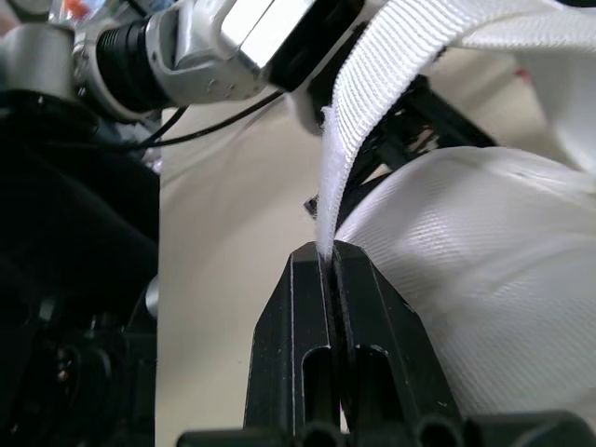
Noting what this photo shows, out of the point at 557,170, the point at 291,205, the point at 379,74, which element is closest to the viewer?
the point at 379,74

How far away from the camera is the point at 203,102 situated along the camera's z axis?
0.230m

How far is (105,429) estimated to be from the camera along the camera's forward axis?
277 millimetres

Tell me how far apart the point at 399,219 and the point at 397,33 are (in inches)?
2.12

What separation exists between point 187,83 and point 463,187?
0.173m

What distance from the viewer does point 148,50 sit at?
0.690ft

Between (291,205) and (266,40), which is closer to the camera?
(266,40)

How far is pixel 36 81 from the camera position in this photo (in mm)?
223

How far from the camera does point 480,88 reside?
191 mm

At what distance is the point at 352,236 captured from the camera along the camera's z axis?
113mm

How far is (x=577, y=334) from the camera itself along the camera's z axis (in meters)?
0.071

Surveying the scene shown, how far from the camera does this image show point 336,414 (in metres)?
0.059

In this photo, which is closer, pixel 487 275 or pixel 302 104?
pixel 487 275

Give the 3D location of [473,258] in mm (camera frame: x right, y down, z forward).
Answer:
(44, 8, 92)

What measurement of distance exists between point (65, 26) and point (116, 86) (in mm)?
57

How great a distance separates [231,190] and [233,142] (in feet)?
0.169

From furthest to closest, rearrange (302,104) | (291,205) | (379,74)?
1. (291,205)
2. (302,104)
3. (379,74)

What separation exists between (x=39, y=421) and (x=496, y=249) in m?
0.302

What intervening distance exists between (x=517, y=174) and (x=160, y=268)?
226mm

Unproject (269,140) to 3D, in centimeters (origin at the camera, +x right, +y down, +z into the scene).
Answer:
(-2.2, -6.4, 26.5)

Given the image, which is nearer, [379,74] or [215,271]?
[379,74]

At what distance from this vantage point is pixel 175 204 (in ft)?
0.936

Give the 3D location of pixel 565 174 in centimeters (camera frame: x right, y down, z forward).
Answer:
(7.2, -1.5, 9.8)
